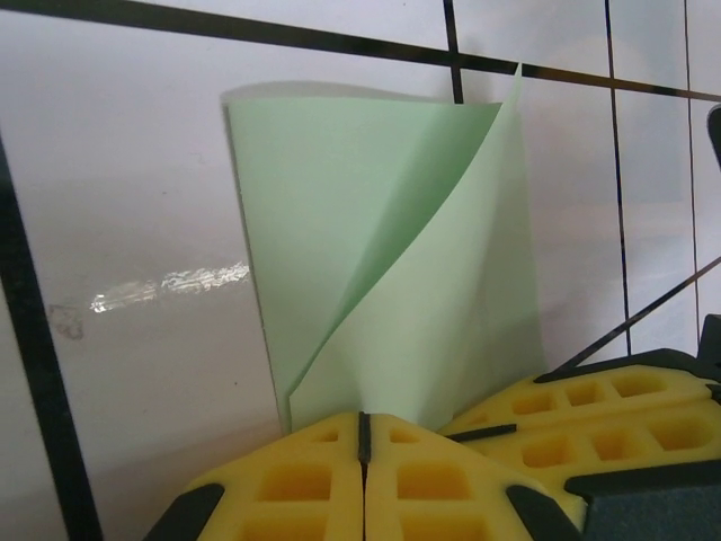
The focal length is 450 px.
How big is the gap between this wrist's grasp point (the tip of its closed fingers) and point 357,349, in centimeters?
1.8

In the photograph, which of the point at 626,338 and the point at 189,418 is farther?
the point at 626,338

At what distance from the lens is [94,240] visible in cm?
6.5

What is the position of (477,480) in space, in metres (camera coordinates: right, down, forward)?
(0.018, 0.031, 0.065)

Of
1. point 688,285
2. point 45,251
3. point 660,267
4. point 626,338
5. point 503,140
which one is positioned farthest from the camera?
point 688,285

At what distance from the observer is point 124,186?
0.222 feet

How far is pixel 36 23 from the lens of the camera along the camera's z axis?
0.06 metres

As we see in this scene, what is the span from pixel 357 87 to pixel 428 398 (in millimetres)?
75

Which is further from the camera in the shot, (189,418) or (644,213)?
(644,213)

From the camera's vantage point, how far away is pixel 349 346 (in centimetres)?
9.6

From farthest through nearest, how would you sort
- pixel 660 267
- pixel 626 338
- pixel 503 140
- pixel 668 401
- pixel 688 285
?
pixel 688 285 → pixel 660 267 → pixel 626 338 → pixel 503 140 → pixel 668 401

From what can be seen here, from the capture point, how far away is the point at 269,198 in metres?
0.08

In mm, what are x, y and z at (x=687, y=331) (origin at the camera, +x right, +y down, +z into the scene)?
(183, 33, 245)

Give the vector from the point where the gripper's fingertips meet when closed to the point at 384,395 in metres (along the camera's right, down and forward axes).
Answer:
(0.005, -0.006, 0.009)

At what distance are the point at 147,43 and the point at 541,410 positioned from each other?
0.12 meters

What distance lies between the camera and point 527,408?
4.53 inches

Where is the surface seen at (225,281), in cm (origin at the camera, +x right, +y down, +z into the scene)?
(-2.3, 0.1, 7.8)

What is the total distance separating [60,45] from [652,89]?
0.772 ft

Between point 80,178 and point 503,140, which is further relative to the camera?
point 503,140

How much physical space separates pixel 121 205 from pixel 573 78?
156 millimetres

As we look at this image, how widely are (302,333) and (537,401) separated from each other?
6.7 cm

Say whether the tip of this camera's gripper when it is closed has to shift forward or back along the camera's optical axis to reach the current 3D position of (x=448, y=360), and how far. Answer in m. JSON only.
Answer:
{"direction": "forward", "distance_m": 0.023}

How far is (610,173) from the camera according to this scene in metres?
0.18

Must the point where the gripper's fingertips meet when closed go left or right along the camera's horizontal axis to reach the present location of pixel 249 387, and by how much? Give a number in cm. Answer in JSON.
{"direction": "left", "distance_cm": 2.1}

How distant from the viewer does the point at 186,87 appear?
0.240ft

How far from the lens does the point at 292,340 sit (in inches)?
3.42
